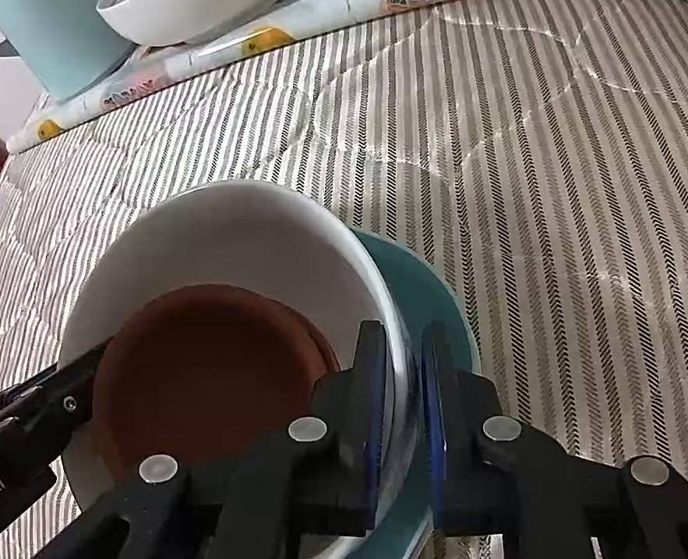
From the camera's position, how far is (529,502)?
63mm

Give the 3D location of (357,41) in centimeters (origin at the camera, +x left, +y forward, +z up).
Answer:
(-0.6, 27.5, 14.8)

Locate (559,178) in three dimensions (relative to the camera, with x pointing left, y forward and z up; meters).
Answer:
(-0.091, 0.186, 0.041)

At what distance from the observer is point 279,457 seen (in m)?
0.078

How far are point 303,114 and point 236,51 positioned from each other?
3.48 inches

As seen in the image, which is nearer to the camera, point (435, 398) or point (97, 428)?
point (435, 398)

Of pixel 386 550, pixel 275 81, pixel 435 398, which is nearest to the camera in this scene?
pixel 435 398

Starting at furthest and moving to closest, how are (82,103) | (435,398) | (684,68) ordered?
1. (82,103)
2. (684,68)
3. (435,398)

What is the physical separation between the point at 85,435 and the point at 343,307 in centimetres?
9.4

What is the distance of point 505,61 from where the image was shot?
22.4 centimetres

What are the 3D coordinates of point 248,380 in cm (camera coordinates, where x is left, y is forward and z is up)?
(2.8, 13.6, -3.0)

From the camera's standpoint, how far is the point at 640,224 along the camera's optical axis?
0.536 feet

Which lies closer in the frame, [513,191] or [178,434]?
[178,434]

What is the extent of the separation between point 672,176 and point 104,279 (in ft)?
0.739

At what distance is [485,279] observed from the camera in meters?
0.183

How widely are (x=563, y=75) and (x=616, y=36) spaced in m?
0.045

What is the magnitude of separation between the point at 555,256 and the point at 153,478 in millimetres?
158

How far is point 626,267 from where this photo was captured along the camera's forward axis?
0.525 feet

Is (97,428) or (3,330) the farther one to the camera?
(3,330)

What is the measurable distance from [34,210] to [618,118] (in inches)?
17.04

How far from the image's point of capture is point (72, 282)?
0.944 feet

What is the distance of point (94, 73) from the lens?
1.279 feet

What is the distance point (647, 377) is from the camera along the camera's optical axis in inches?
5.60
